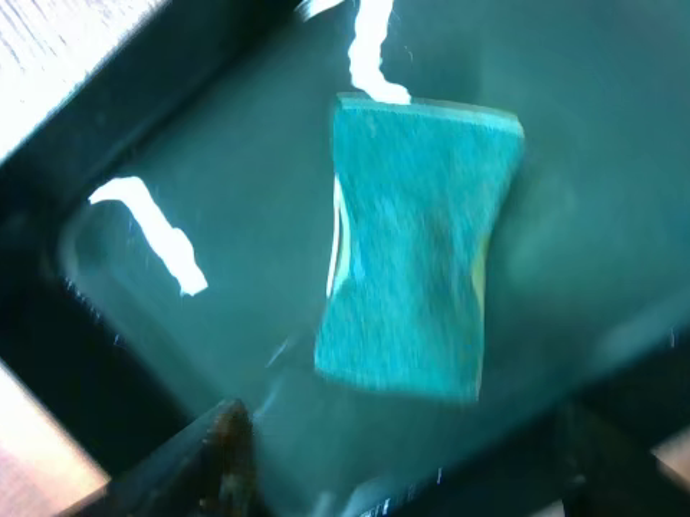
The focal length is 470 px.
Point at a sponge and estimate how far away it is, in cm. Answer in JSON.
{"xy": [426, 155], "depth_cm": 13.6}
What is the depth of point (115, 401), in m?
0.19
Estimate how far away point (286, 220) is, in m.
0.18
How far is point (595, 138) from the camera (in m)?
0.16
